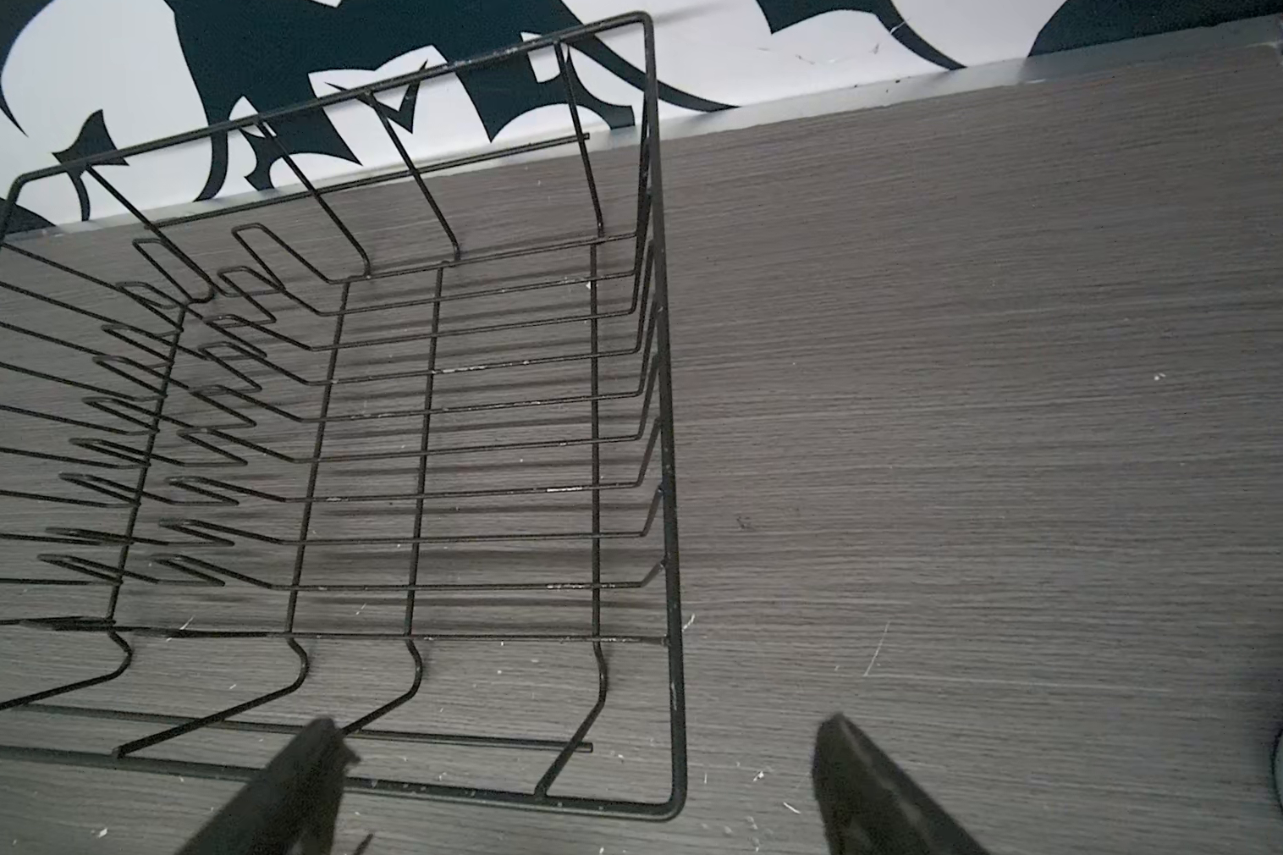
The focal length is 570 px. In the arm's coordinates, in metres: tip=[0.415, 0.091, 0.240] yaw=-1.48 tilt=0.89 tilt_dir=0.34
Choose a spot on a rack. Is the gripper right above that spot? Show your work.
Rack: at (293, 481)
Where the gripper would land: (671, 703)
Offset right in the image ≈ -0.270 m
Offset up in the image ≈ 0.126 m
Image right, in the arm's axes = (cos(yaw), sin(yaw)) = (cos(-1.48), sin(-1.48)) = (0.091, -0.996)
Image up, in the arm's axes = (-sin(yaw), cos(yaw)) = (0.996, 0.091)
Move = offset right × image right + offset up × image up = -0.270 × (0.091, -0.996) + 0.126 × (0.996, 0.091) = (0.101, 0.280) m
New position = tip + move = (0.415, 0.091) + (0.101, 0.280) = (0.516, 0.371) m
Distance to move = √(0.101² + 0.280²) = 0.298 m
Lined up (within 0.02 m)? 0.298 ≥ 0.02, so no
